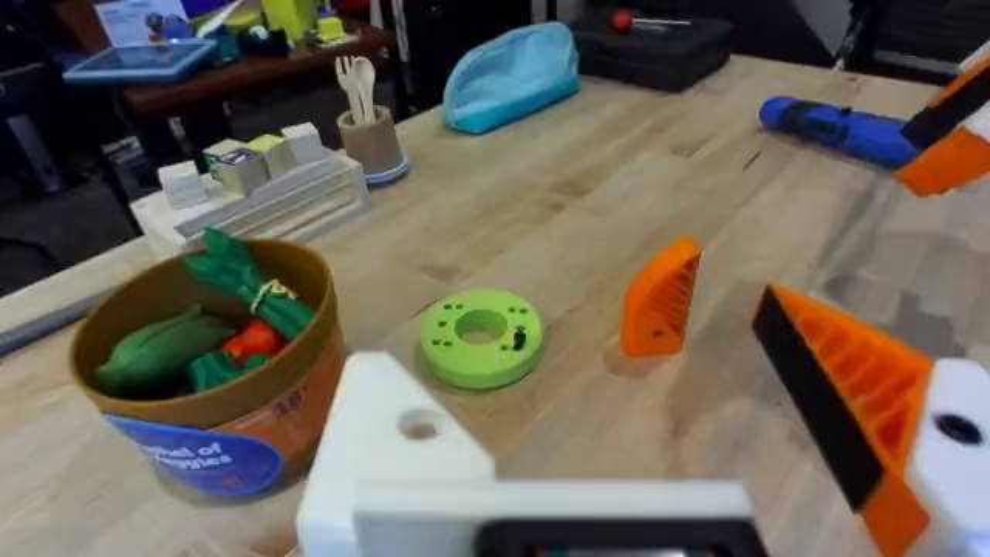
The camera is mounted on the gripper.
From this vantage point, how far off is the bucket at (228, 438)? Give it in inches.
The camera is 11.2 in from the bucket at (228, 438).
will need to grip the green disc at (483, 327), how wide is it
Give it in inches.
About 3.4 in, judging by the image.
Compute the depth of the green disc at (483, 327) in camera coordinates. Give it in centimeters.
About 42.4 cm.
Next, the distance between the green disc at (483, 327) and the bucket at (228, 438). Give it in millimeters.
Around 194 mm, point to point.
